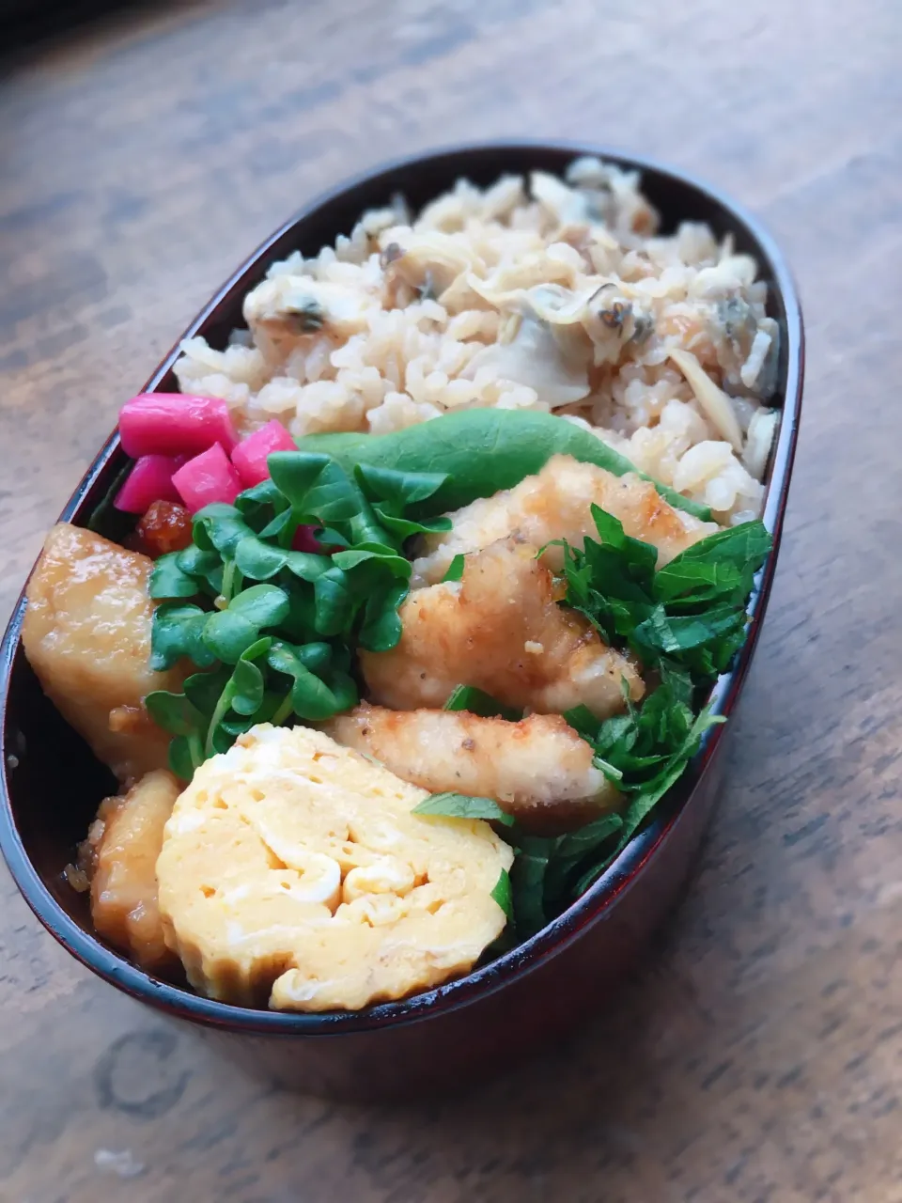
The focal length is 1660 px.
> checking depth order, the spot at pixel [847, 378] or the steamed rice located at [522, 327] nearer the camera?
It's the steamed rice located at [522, 327].
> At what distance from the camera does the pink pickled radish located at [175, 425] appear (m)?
Estimated at 0.257 m.
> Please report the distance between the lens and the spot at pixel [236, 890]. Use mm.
I'd estimate 209 mm.
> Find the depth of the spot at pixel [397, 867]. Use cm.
21.1 cm from the camera.
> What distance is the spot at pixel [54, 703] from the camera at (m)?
Close to 0.240 m.
